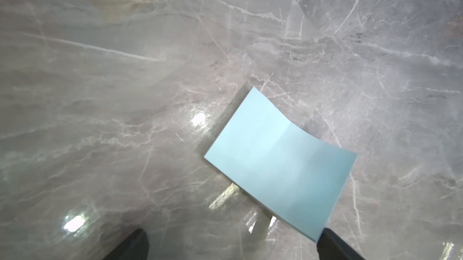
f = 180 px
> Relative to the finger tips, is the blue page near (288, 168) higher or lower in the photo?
higher
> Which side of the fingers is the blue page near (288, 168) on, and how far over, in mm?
34 millimetres right
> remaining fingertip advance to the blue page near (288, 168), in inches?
~1.3 inches
